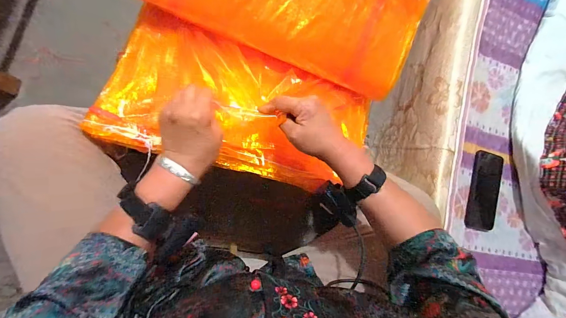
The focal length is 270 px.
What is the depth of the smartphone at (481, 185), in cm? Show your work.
Edge pixels: (490, 152), (477, 230)
True size across the line of sight ≈ 17.6 cm
Size in the image = sqrt((490 - 477)^2 + (230 - 152)^2) = 79 px
Distance = focal length * true size / size in the image = 270 * 17.6 / 79 = 60.2 cm
